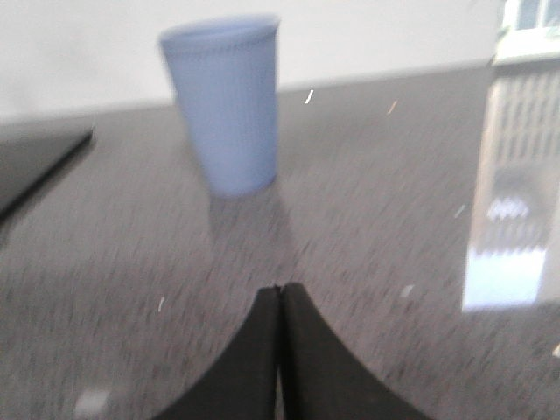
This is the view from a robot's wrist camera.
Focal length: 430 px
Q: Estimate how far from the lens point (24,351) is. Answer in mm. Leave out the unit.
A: 207
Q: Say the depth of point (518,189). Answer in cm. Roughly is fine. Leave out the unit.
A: 28
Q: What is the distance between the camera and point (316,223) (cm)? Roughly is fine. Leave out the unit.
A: 27
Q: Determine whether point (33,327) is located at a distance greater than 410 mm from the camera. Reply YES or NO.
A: NO
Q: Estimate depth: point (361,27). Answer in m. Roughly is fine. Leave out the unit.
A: 0.51
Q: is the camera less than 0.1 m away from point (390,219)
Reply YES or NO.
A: NO
